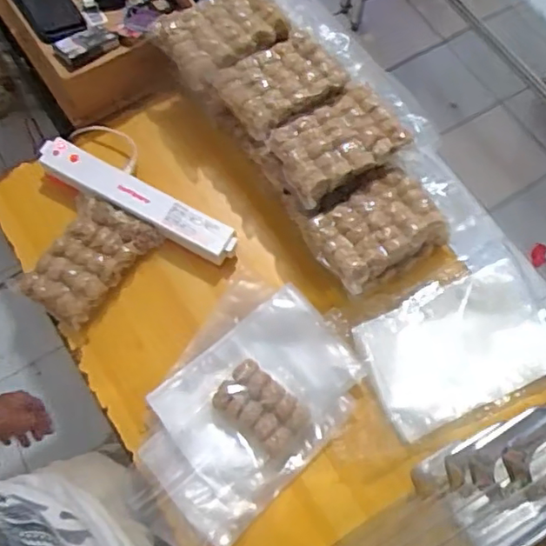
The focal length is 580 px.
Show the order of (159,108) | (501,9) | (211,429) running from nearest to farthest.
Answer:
(211,429)
(159,108)
(501,9)

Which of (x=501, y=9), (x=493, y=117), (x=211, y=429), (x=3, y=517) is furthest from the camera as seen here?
(x=501, y=9)

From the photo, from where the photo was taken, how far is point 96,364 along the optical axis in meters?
0.882

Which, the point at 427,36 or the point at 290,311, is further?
the point at 427,36

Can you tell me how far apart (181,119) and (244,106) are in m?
0.214

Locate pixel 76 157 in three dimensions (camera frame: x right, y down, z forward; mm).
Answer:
(-318, -187, 948)

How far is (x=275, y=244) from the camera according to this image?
950 millimetres

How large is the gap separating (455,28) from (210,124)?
1.426m

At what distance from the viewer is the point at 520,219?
5.986 ft

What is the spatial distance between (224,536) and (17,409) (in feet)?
1.067

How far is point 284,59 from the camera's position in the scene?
91.0 cm

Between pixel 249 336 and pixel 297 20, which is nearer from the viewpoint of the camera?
pixel 249 336

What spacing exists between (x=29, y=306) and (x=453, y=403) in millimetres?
1266

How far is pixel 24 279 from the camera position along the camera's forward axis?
884 millimetres

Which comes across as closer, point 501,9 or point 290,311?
point 290,311

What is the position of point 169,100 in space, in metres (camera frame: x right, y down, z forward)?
(-0.186, -0.308, 1.044)

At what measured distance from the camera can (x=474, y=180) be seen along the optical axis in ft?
6.145

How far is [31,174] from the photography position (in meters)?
1.000

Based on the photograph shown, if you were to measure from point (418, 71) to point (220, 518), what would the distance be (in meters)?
1.693

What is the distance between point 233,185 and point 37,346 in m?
0.971

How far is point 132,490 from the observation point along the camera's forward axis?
782 mm

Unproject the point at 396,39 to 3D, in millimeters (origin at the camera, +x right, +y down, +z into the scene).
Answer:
(427, -810, 2028)

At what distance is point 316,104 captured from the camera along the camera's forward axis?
88.0 centimetres
